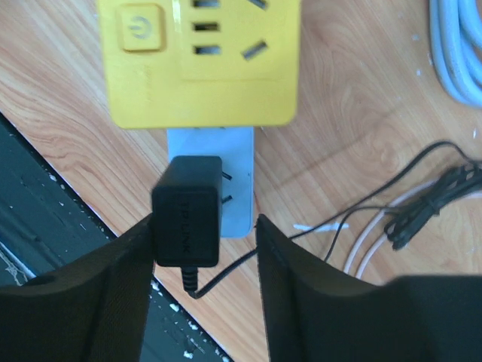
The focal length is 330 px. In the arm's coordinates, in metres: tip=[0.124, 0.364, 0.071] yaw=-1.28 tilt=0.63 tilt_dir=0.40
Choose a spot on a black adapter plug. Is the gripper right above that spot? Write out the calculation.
Black adapter plug: pixel (186, 212)
Spot straight below the gripper: (206, 221)
Gap right in the image ≈ -0.005 m
Gap up in the image ≈ 0.013 m
Image right, in the arm's axes = (cos(yaw), sin(yaw)) = (cos(-1.28), sin(-1.28)) = (0.287, -0.958)
Image up, in the arm's axes = (-sin(yaw), cos(yaw)) = (0.958, 0.287)
Move = gap right × image right + gap up × image up = -0.005 × (0.287, -0.958) + 0.013 × (0.958, 0.287) = (0.011, 0.009) m
Target = tip + move = (0.124, 0.364) + (0.011, 0.009) = (0.135, 0.373) m
Distance to move = √(0.011² + 0.009²) = 0.014 m
Lined up (within 0.02 m)? 0.014 < 0.02, so yes
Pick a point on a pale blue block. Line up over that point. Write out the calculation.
Pale blue block: pixel (236, 189)
Spot straight below the gripper: (206, 221)
Gap right in the image ≈ 0.013 m
Gap up in the image ≈ 0.008 m
Image right, in the arm's axes = (cos(yaw), sin(yaw)) = (cos(-1.28), sin(-1.28)) = (0.287, -0.958)
Image up, in the arm's axes = (-sin(yaw), cos(yaw)) = (0.958, 0.287)
Move = gap right × image right + gap up × image up = 0.013 × (0.287, -0.958) + 0.008 × (0.958, 0.287) = (0.011, -0.010) m
Target = tip + move = (0.124, 0.364) + (0.011, -0.010) = (0.135, 0.354) m
Distance to move = √(0.011² + (-0.010)²) = 0.015 m
Already lined up (within 0.02 m)? 0.015 < 0.02, so yes
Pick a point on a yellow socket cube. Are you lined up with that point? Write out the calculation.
Yellow socket cube: pixel (201, 61)
Spot straight below the gripper: (206, 221)
Gap right in the image ≈ 0.004 m
Gap up in the image ≈ 0.066 m
Image right, in the arm's axes = (cos(yaw), sin(yaw)) = (cos(-1.28), sin(-1.28)) = (0.287, -0.958)
Image up, in the arm's axes = (-sin(yaw), cos(yaw)) = (0.958, 0.287)
Move = gap right × image right + gap up × image up = 0.004 × (0.287, -0.958) + 0.066 × (0.958, 0.287) = (0.064, 0.015) m
Target = tip + move = (0.124, 0.364) + (0.064, 0.015) = (0.188, 0.379) m
Distance to move = √(0.064² + 0.015²) = 0.066 m
Lined up (within 0.02 m)? 0.066 ≥ 0.02, so no
